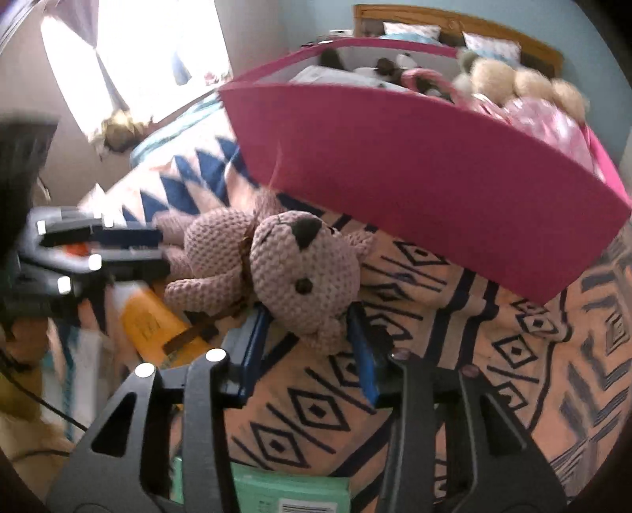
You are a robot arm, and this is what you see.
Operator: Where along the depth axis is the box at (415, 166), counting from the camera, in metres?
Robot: The box at (415, 166) sits about 0.118 m away.
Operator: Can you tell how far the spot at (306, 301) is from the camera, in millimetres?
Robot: It's about 105 mm away.
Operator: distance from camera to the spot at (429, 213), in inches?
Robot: I'd estimate 5.4 in.
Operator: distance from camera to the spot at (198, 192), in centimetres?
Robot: About 22.3 cm from the camera.
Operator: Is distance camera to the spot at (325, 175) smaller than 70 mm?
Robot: No.
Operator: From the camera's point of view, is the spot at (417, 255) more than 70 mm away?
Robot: Yes.
